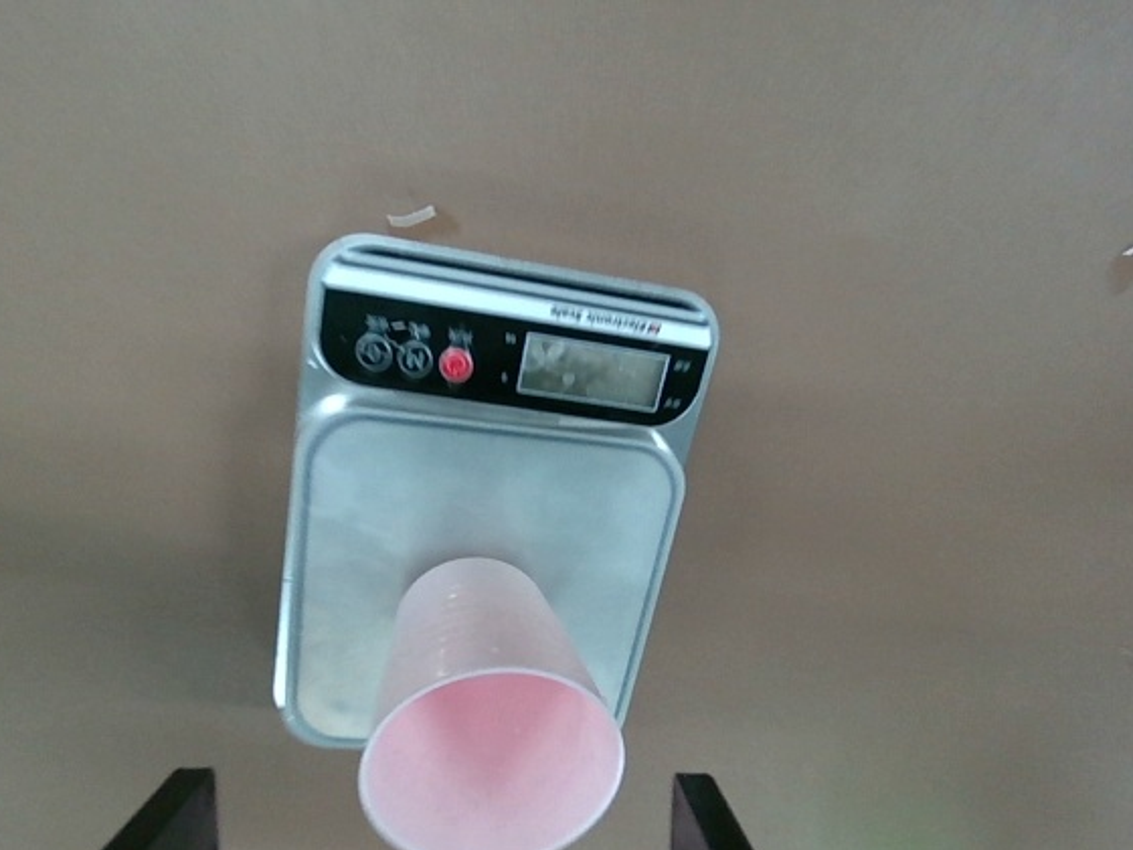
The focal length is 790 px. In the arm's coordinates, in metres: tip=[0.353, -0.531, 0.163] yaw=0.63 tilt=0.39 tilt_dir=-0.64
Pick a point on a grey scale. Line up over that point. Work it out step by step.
Grey scale: at (486, 517)
Where the gripper would land: (419, 501)
Offset right in the picture ≈ 0.024 m
Offset up in the picture ≈ -0.008 m
Picture right, in the arm's axes = (cos(yaw), sin(yaw)) = (cos(0.63), sin(0.63)) = (0.808, 0.589)
Picture up, in the arm's axes = (-sin(yaw), cos(yaw)) = (-0.589, 0.808)
Move = offset right · picture right + offset up · picture up = 0.024 · (0.808, 0.589) + (-0.008) · (-0.589, 0.808) = (0.024, 0.008) m
New position = tip + move = (0.353, -0.531) + (0.024, 0.008) = (0.377, -0.523) m
Length of the move = √(0.024² + 0.008²) = 0.025 m
Lined up already (within 0.02 m)? 0.025 ≥ 0.02, so no
